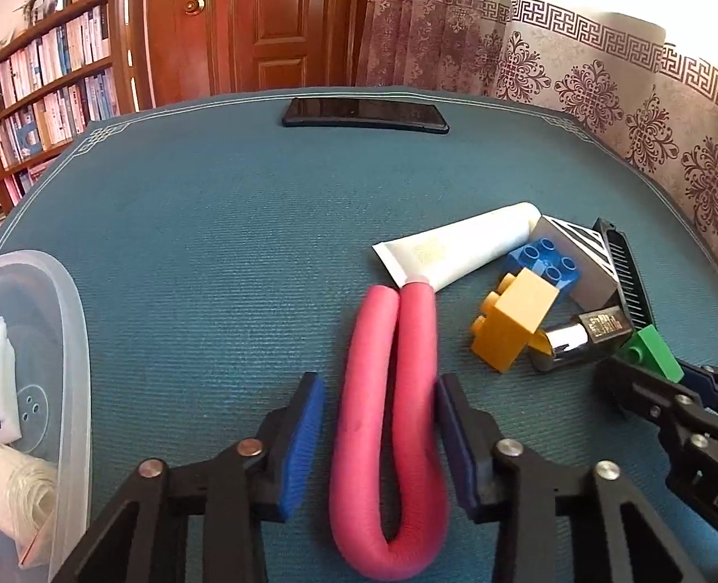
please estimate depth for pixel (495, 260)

It's roughly 7.1 inches from the lens.

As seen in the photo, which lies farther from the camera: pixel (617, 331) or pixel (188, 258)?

Pixel (188, 258) lies farther out.

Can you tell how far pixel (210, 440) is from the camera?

That's 4.3 inches.

